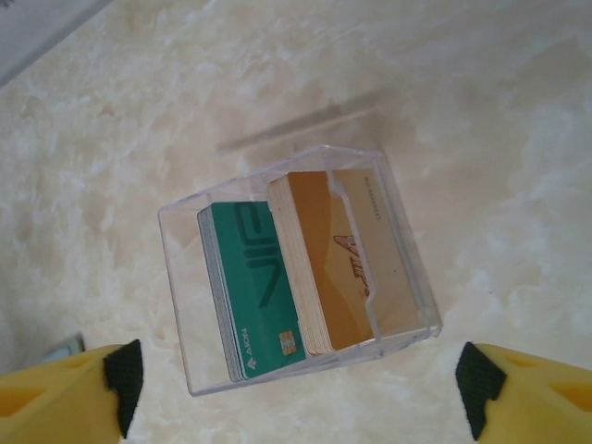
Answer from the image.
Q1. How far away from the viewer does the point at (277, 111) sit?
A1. roughly 250 mm

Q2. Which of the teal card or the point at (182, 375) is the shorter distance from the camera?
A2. the teal card

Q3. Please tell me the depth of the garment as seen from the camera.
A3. not in view

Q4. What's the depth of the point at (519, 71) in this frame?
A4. roughly 179 mm

